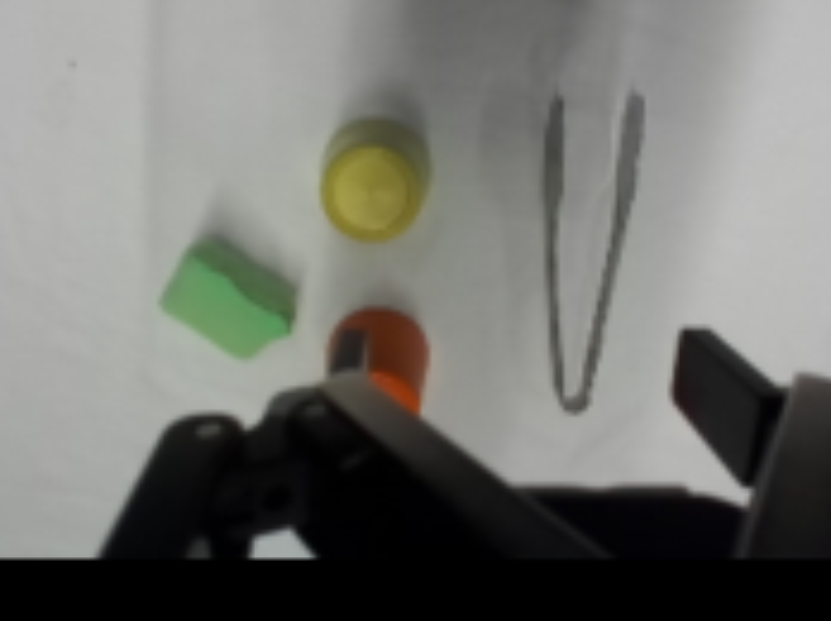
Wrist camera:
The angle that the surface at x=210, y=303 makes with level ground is 45 deg.
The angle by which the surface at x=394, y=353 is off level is 79 deg.
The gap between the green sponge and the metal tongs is 18.1 centimeters.
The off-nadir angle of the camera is 20 deg.
